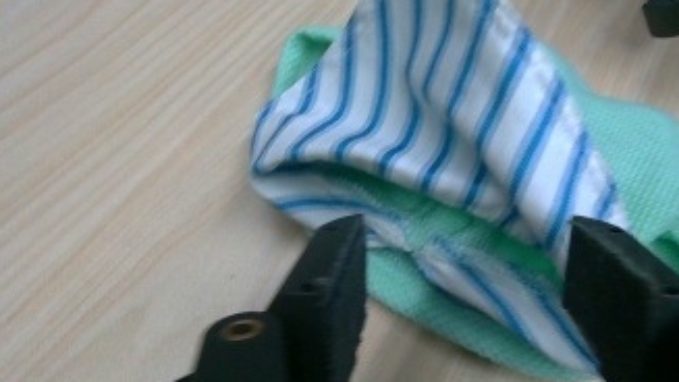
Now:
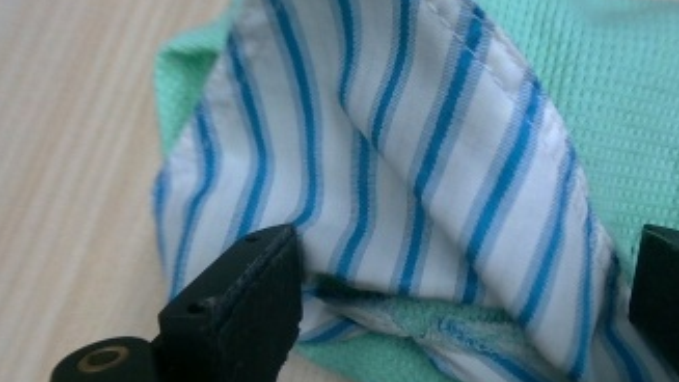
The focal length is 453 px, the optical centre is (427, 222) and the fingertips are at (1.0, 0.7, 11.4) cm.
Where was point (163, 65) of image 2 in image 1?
[293, 40]
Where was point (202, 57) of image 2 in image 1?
[320, 43]
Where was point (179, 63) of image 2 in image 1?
[303, 43]
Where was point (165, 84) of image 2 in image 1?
[290, 52]
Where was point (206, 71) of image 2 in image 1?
[322, 51]
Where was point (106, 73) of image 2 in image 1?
[242, 39]
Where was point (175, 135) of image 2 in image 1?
[288, 83]
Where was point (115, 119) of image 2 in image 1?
[237, 67]
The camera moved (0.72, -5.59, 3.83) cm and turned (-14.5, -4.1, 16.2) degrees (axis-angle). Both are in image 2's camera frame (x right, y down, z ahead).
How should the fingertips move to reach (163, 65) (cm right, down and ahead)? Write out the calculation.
Match in image 1: (293, 40)
Lens distortion: small
With the camera's turn undone = (293, 40) rotated by (14.5, 4.1, -16.2) degrees = (244, -55)
Parallax in y = -55 - 65 = -120 px
Pixels from centre = -55 - 222 = -277 px
Depth = (focal length * move down - pixels from centre * move ahead) / parallax = (453 * (-5.59) - (-277) * 3.83) / (-120) = (-2532.27 - (-1060.91)) / (-120) = -1471.36 / (-120) = 12.3 cm
Right of the camera = (x - centre x) * depth / focal length = (163 - 427) * 12.3 / 453 = -7.2 cm
Down from the camera = (y - centre y) * depth / focal length = (65 - 222) * 12.3 / 453 = -4.3 cm
Offset = (right, down, depth) - fingertips = (-7.2, -4.3, 12.3) - (1.0, 0.7, 11.4) = (-8.2, -5.0, 0.9) cm
Would the fingertips close on that exact spot? no
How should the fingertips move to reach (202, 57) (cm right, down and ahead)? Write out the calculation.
Match in image 1: (320, 43)
Lens distortion: small
With the camera's turn undone = (320, 43) rotated by (14.5, 4.1, -16.2) degrees = (273, -61)
Parallax in y = -61 - 57 = -118 px
Pixels from centre = -61 - 222 = -283 px
Depth = (focal length * move down - pixels from centre * move ahead) / parallax = (453 * (-5.59) - (-283) * 3.83) / (-118) = (-2532.27 - (-1083.89)) / (-118) = -1448.38 / (-118) = 12.3 cm
Right of the camera = (x - centre x) * depth / focal length = (202 - 427) * 12.3 / 453 = -6.1 cm
Down from the camera = (y - centre y) * depth / focal length = (57 - 222) * 12.3 / 453 = -4.5 cm
Offset = (right, down, depth) - fingertips = (-6.1, -4.5, 12.3) - (1.0, 0.7, 11.4) = (-7.1, -5.2, 0.9) cm
Would the fingertips close on that exact spot? no
